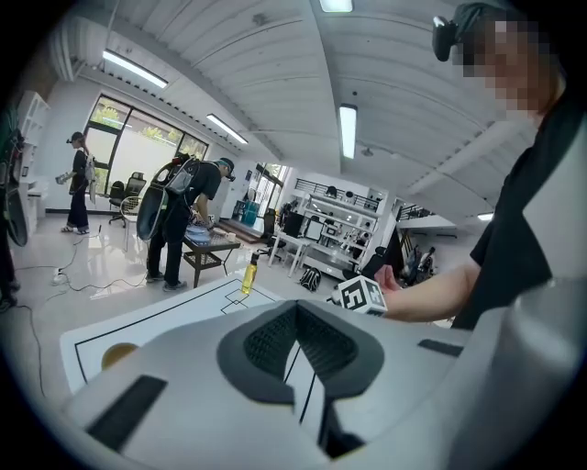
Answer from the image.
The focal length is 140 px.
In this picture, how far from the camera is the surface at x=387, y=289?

2.49 meters.

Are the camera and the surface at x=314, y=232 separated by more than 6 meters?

No.

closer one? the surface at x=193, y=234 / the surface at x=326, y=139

The surface at x=193, y=234.

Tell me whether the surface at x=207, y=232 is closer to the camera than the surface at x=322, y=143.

Yes.

